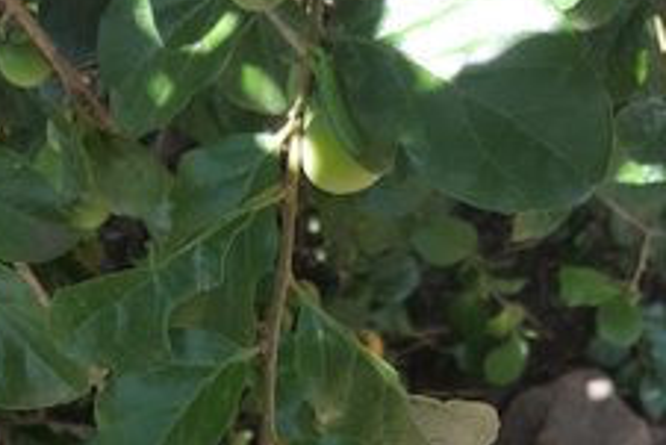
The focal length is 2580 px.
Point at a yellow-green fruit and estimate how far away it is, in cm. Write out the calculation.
Position in the image: (331, 160)
Opposite edges: (305, 131), (358, 193)
Size in the image = √((358 − 305)² + (193 − 131)²) = 82 px
Real size ≈ 2.2 cm
Distance = focal length × real size / size in the image = 2580 × 2.2 / 82 = 69.2 cm
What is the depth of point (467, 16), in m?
0.663
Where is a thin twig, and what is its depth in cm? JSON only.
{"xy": [51, 51], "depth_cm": 78.8}
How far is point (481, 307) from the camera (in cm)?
157.2
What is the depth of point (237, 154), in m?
0.732
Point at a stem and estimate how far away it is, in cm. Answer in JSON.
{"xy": [266, 417], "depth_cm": 71.2}
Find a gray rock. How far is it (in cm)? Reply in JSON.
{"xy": [576, 443], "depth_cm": 168.2}
